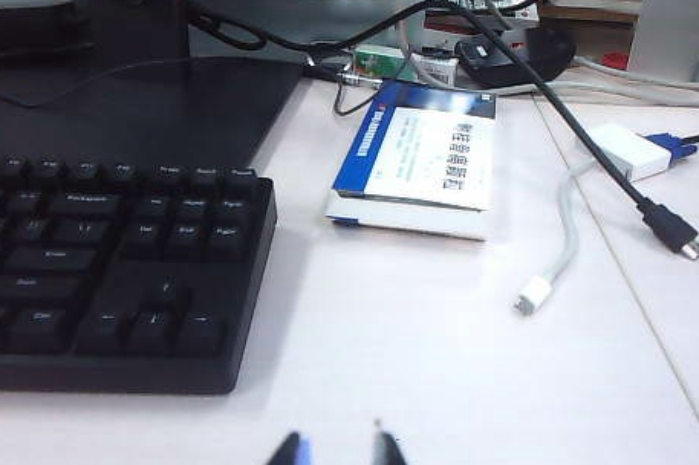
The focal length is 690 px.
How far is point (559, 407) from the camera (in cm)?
30.4
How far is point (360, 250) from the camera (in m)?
0.40
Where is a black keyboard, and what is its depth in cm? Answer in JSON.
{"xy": [77, 269], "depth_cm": 29.9}
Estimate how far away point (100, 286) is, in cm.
30.3
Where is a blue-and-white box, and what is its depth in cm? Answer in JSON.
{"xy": [419, 159], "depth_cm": 45.9}
